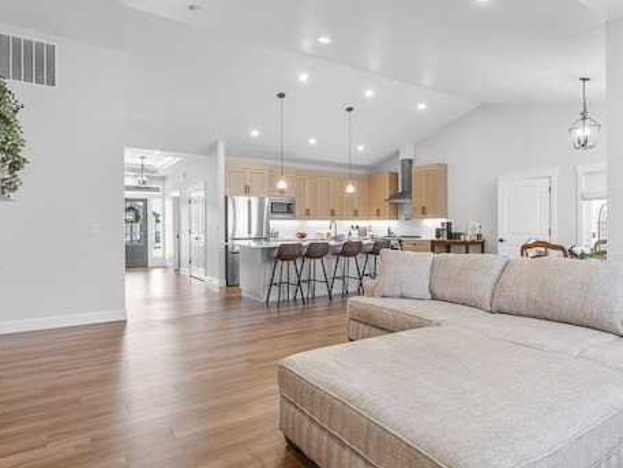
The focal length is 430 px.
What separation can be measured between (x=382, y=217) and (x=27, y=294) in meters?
6.85

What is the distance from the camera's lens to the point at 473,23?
362 cm

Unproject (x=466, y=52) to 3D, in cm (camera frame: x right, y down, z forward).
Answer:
(163, -190, 435)

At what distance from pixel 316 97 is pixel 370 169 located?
394 cm

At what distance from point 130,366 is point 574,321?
10.8 ft

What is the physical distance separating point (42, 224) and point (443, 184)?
6.52 m

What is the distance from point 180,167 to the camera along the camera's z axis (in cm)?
1055

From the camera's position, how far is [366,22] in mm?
3800

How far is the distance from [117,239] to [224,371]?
2.60 m

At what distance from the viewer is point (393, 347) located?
2253mm

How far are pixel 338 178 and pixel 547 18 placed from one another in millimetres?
6525

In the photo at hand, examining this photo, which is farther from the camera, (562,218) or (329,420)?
(562,218)

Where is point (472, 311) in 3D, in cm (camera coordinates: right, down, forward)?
(121, 58, 311)

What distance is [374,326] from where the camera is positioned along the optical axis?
3509 millimetres

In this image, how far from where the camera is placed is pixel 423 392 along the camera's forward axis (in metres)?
1.67

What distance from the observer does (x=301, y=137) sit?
8285 millimetres

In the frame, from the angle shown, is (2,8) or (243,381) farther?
(2,8)

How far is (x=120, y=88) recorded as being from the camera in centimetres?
515

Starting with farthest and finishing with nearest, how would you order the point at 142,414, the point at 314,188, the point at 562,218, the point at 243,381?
the point at 314,188, the point at 562,218, the point at 243,381, the point at 142,414

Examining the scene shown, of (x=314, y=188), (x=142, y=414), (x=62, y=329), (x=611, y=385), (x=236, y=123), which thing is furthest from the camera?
(x=314, y=188)

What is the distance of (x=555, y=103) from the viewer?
6.17 meters

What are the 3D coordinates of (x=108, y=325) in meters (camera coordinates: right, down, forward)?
(-2.23, 1.01, 4.97)
